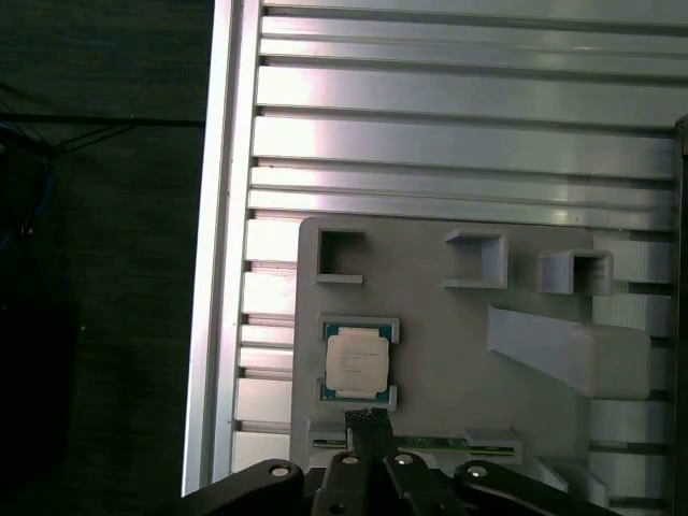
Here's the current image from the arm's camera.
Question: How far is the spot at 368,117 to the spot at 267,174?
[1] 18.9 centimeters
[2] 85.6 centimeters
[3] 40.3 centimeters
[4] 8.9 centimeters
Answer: 4

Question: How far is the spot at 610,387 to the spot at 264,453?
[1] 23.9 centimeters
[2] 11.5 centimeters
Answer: 1

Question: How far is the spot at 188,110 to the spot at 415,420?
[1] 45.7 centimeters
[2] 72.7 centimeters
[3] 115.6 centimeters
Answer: 3

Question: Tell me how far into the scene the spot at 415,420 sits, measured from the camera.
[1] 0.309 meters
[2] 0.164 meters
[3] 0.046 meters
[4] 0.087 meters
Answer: 1

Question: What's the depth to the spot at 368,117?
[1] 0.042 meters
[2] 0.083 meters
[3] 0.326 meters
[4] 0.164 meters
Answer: 3

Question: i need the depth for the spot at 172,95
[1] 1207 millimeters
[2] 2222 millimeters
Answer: 1

